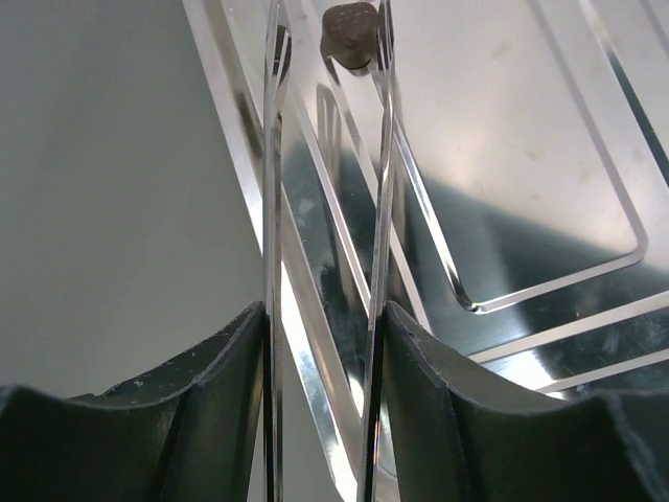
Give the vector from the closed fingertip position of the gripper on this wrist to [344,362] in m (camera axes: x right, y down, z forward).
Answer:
(0.009, 0.034, 0.056)

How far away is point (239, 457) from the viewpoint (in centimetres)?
9.8

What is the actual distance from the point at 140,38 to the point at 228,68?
0.222ft

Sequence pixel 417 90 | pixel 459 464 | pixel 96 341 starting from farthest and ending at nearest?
pixel 96 341, pixel 417 90, pixel 459 464

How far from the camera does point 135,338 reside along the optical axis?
0.228 meters

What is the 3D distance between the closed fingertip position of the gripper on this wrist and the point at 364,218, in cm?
7.5

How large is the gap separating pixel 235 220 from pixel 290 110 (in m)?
0.067

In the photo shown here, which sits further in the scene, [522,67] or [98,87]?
[98,87]

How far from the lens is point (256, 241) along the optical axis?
0.220m

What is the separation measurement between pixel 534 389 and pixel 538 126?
0.126 meters

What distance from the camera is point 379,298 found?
19.9cm

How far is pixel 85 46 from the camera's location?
0.831 feet

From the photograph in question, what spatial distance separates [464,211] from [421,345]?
118 millimetres

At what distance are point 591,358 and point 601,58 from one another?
14.3 cm

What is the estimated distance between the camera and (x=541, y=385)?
188mm

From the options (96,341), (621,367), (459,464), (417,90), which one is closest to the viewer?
(459,464)

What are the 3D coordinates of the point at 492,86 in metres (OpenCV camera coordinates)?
(0.080, -0.085, 0.205)

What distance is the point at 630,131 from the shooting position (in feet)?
0.626

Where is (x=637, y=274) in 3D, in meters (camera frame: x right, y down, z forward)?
(0.138, 0.009, 0.185)

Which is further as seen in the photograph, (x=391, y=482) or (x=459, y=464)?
(x=391, y=482)

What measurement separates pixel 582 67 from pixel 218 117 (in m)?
0.186

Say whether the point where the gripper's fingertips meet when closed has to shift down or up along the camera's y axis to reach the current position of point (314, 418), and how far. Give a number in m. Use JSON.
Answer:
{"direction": "down", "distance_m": 0.060}

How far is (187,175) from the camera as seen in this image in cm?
23.1

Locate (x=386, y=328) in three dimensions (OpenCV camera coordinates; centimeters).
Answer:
(1.7, 2.4, 13.1)

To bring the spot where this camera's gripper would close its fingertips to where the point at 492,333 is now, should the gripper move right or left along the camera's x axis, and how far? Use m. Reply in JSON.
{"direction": "right", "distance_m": 0.079}

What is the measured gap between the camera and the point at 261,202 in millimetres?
216
